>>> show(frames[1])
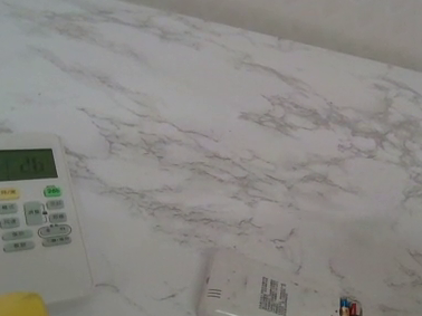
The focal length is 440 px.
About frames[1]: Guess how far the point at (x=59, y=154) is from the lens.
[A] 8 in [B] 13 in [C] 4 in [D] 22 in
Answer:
[B]
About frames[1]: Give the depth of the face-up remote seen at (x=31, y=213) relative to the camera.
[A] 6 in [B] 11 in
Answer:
[B]
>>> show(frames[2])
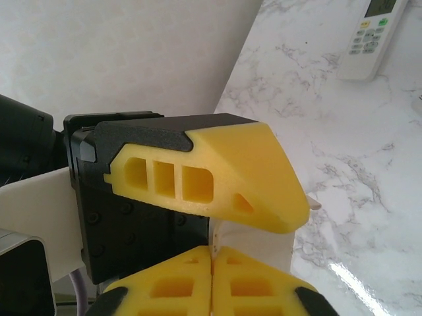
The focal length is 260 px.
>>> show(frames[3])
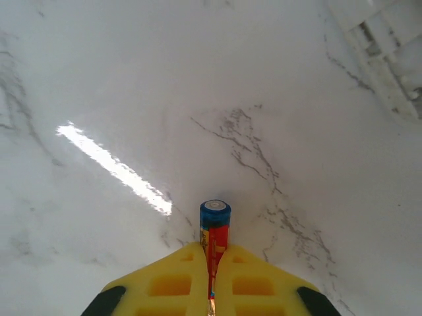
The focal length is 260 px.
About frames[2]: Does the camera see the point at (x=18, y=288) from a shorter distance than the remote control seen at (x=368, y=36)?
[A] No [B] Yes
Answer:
[B]
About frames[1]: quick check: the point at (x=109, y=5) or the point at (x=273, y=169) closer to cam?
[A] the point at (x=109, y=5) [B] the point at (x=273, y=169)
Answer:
[B]
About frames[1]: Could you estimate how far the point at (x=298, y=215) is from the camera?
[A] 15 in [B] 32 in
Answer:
[A]
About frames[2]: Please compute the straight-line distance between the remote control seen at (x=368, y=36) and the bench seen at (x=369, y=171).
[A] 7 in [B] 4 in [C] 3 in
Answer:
[A]
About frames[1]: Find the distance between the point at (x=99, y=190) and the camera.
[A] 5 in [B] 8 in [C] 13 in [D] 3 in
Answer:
[C]
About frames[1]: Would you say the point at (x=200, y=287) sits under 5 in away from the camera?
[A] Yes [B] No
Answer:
[B]
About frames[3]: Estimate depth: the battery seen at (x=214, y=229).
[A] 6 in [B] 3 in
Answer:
[B]
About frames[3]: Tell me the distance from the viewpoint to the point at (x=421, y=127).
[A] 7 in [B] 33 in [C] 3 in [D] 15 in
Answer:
[C]
